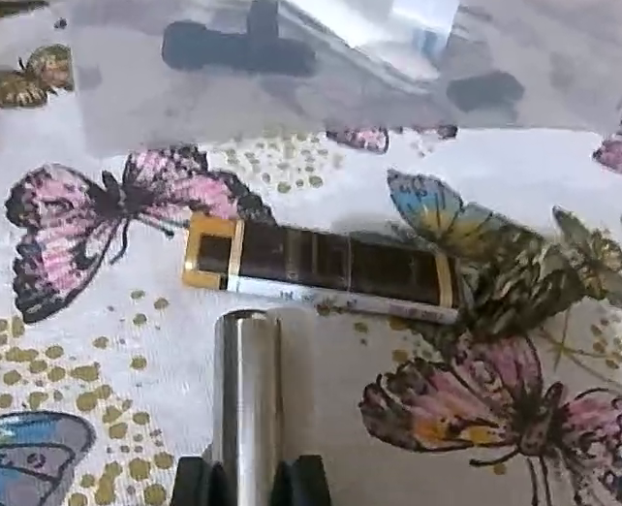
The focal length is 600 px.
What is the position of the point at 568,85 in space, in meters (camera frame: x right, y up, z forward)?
(0.114, 0.076, 0.240)

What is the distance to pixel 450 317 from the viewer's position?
16.4 centimetres

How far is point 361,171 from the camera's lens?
0.672 feet

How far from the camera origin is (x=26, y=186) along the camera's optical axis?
0.548 feet

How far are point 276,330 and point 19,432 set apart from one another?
0.066 metres

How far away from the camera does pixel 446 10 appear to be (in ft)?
0.614

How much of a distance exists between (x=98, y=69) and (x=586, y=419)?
0.176m

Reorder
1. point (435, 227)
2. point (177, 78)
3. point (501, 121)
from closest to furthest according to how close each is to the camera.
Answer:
point (177, 78), point (435, 227), point (501, 121)

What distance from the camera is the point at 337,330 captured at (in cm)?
16.0

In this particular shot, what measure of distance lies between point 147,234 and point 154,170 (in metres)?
0.029

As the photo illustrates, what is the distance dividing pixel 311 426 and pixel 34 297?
79mm

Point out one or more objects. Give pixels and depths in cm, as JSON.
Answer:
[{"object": "shiny silver metal tube", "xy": [248, 379], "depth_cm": 12.8}]

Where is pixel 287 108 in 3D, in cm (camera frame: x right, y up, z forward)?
(-0.8, 5.0, 20.3)

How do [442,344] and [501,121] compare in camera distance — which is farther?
[501,121]

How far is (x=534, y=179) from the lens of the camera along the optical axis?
23.1cm

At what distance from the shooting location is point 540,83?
0.235 m

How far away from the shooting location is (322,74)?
19.5cm
